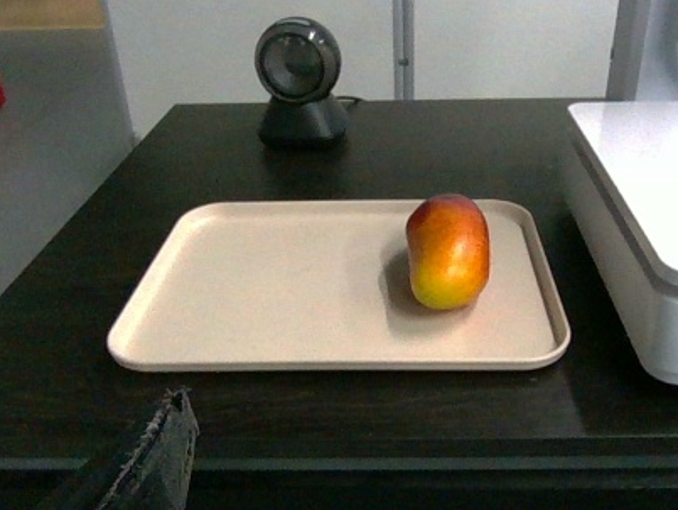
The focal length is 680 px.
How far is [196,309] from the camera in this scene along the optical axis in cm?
49.7

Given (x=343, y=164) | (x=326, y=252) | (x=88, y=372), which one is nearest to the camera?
(x=88, y=372)

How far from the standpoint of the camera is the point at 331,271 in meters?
0.529

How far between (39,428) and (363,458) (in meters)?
0.189

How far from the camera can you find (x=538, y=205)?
0.598m

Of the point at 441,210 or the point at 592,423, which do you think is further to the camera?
the point at 441,210

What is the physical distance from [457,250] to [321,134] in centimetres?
33.7

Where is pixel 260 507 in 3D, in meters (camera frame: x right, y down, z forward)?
(-0.046, 0.150, 0.408)

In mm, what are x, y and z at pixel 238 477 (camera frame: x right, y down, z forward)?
(-58, 129, 400)

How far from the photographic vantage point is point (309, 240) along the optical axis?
22.46 inches

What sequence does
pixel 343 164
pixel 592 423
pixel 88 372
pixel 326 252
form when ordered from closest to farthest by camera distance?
pixel 592 423
pixel 88 372
pixel 326 252
pixel 343 164

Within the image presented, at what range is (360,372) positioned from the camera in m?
0.429

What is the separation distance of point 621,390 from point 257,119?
0.571 m

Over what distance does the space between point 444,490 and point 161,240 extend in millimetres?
329

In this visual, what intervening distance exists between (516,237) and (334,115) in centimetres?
29.8

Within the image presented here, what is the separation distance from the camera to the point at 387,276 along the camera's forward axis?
51.7cm

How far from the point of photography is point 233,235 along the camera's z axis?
58.8 cm

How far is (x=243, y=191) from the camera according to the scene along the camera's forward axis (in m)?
0.667

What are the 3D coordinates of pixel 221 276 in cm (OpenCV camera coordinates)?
(-8.9, 1.6, 53.6)

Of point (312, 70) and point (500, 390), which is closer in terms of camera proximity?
point (500, 390)

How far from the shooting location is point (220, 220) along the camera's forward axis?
61.4cm

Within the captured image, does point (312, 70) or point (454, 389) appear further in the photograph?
point (312, 70)

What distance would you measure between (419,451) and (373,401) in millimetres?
43
